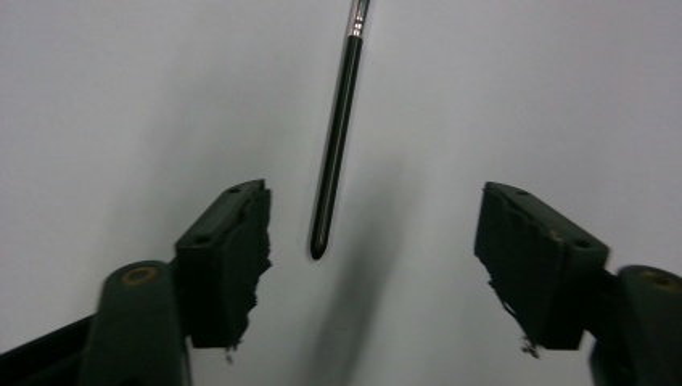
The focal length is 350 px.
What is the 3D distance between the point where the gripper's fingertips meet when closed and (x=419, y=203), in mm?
55

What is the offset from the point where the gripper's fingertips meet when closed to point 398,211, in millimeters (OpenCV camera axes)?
(17, 1, 47)

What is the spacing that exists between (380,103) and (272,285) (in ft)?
0.321

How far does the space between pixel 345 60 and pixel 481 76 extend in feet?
0.220

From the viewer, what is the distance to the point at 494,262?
0.094 m

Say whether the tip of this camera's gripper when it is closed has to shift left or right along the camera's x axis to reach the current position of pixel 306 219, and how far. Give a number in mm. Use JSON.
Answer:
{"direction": "left", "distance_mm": 25}

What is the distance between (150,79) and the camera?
16.6cm

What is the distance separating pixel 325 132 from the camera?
0.165 meters

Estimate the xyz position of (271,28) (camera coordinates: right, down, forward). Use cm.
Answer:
(-3.5, -8.1, 17.1)

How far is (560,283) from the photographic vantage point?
70 millimetres

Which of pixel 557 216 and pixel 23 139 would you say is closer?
pixel 557 216

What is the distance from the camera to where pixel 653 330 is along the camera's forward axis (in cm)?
5.4

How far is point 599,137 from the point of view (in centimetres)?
16.7

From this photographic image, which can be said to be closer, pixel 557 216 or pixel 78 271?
pixel 557 216

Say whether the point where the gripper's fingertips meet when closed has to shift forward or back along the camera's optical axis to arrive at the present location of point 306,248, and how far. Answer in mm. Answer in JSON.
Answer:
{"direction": "forward", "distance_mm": 44}

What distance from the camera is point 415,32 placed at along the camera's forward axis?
172mm

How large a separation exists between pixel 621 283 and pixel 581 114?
13.4 cm

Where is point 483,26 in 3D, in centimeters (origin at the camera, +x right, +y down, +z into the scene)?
(7.1, -8.3, 17.3)

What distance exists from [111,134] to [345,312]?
136mm

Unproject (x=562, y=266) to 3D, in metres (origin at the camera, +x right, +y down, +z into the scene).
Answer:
(0.044, 0.015, 0.070)

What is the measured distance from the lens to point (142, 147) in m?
0.162

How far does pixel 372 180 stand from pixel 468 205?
0.151ft

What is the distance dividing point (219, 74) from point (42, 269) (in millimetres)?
118

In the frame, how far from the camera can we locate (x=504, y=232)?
0.293 ft
